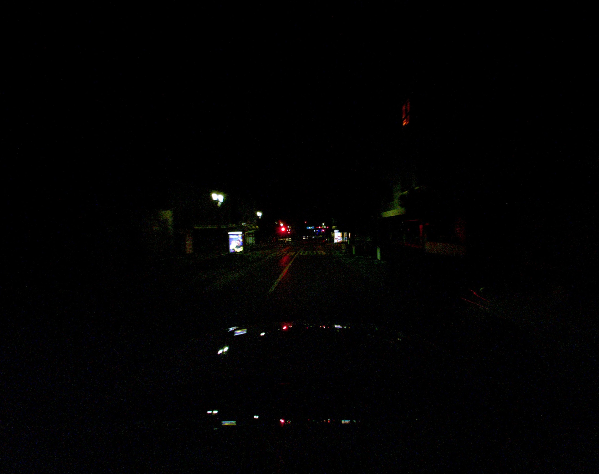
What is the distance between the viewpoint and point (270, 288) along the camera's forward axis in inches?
269

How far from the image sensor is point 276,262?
1408cm

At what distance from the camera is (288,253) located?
21568 mm

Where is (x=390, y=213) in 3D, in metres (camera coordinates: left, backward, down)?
(-7.01, -18.09, -1.72)

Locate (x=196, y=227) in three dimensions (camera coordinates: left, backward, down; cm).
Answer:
(1227, -2564, -91)

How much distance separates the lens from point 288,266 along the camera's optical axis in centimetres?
1196

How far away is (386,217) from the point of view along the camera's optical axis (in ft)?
63.3

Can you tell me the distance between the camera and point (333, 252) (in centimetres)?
1841

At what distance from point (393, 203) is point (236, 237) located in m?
14.8

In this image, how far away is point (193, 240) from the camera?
85.4 ft

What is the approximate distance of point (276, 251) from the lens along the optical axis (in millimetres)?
27119

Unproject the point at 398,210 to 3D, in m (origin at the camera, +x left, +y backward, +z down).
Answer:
(-6.93, -16.42, -1.85)

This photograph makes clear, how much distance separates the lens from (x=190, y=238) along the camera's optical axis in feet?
82.5

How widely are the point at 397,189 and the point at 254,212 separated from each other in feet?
124
